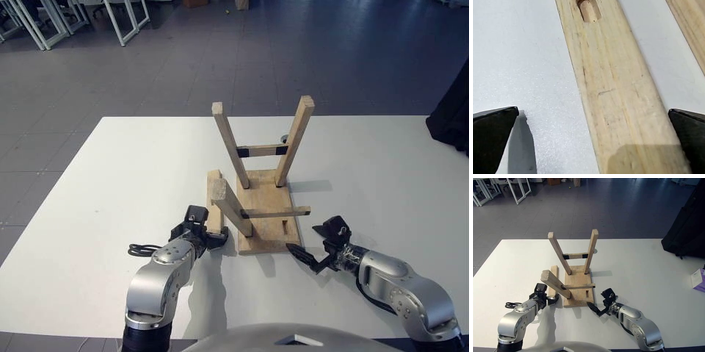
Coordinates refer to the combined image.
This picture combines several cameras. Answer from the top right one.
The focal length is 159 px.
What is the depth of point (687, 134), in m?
0.078
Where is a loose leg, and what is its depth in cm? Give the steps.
Location: (613, 102)
Opposite edges: (580, 95), (651, 77)
Span in pixels = √((651 − 580)² + (95 − 77)²) = 73 px
Actual span ≈ 3.6 cm
Depth = focal length × actual span / span in pixels = 159 × 3.6 / 73 = 7.8 cm
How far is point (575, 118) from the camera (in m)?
0.100
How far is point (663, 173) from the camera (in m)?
0.066
